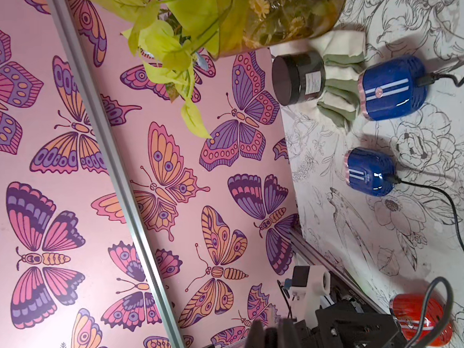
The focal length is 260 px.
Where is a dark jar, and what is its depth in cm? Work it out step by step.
Pixel: (298, 72)
Edges: (271, 81), (325, 74)
Size in pixels = sqrt((325 - 271)^2 + (81 - 74)^2) = 54 px
Actual size ≈ 8.4 cm
Depth = focal length * actual size / size in pixels = 260 * 8.4 / 54 = 40.4 cm
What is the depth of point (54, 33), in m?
0.522
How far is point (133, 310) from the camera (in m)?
0.688
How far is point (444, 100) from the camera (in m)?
0.242
